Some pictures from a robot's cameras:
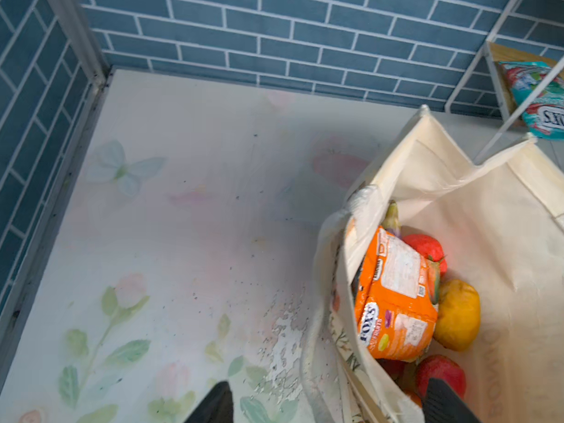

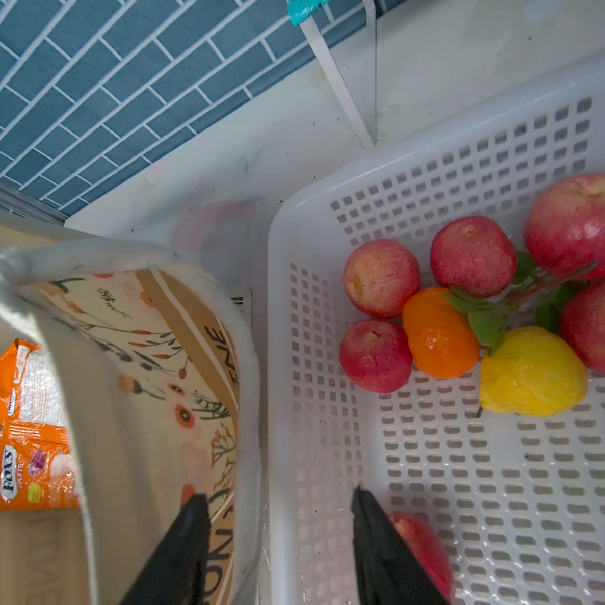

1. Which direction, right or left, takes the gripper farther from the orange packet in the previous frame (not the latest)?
Left.
